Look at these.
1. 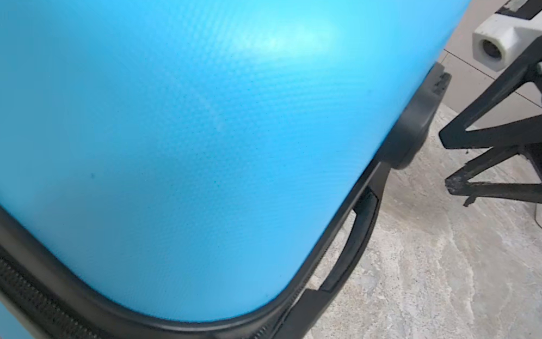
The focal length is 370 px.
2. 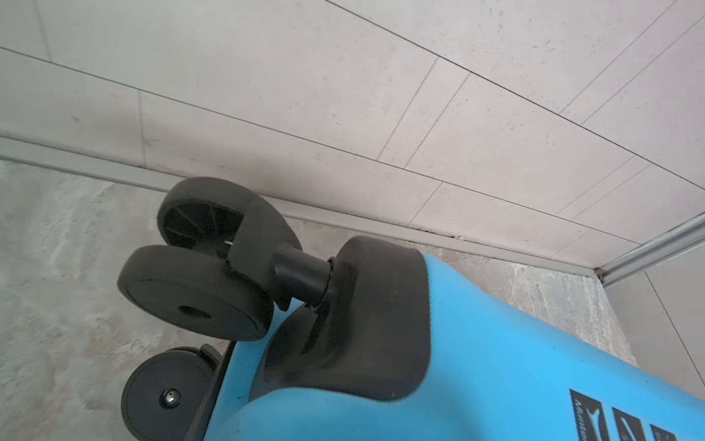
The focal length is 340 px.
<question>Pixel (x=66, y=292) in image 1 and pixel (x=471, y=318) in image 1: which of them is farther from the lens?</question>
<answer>pixel (x=471, y=318) in image 1</answer>
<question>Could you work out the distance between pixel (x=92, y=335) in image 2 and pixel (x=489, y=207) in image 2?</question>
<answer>approximately 0.482 metres</answer>
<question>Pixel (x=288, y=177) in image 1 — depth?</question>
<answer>approximately 0.073 metres</answer>
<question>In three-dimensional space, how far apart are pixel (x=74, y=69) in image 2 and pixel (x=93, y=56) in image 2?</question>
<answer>approximately 0.024 metres</answer>
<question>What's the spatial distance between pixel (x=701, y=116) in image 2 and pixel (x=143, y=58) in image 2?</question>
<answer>approximately 0.582 metres</answer>
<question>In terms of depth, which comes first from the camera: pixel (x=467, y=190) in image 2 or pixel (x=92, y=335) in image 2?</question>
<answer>pixel (x=92, y=335) in image 2</answer>
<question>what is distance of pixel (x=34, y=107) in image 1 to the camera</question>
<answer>approximately 0.067 metres</answer>
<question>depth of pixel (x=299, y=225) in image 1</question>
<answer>approximately 0.087 metres</answer>
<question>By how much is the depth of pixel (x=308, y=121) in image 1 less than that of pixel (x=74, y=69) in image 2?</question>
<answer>0.246 metres</answer>
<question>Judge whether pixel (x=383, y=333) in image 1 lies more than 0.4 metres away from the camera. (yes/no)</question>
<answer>no</answer>
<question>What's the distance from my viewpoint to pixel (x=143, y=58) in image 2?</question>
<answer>approximately 0.315 metres</answer>
